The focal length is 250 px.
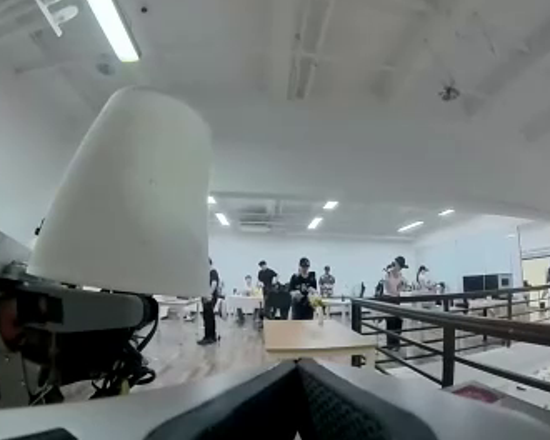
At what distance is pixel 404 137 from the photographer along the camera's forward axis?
10.033ft

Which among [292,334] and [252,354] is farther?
[252,354]

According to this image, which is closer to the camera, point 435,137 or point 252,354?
point 435,137

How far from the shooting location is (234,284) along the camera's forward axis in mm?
5995

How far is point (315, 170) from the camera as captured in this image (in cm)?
293.7

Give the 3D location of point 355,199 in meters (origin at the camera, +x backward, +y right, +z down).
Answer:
(-2.991, 0.991, -0.264)

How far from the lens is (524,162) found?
10.156 ft

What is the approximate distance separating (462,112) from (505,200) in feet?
5.041

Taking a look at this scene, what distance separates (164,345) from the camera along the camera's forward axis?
4.118 m

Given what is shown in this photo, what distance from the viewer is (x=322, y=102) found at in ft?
10.033

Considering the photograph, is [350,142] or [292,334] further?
[350,142]

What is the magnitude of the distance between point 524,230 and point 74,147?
29.196 feet

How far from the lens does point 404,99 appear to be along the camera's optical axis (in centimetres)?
305.7

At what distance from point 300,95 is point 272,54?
707 mm

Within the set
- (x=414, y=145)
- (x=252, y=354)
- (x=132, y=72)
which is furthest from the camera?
(x=252, y=354)

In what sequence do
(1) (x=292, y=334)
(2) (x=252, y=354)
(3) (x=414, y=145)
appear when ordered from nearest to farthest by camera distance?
(1) (x=292, y=334), (3) (x=414, y=145), (2) (x=252, y=354)

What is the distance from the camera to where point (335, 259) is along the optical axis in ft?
19.812

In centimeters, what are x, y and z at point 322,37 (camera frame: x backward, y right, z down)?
(-214.2, 42.7, -178.4)

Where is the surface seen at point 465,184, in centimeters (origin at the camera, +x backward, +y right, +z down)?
(-302.0, 271.5, -55.6)

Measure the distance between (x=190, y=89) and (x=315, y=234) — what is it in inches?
168.84

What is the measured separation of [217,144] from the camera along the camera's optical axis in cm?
293.9

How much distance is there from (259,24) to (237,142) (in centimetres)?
130.3

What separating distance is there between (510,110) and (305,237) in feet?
15.994
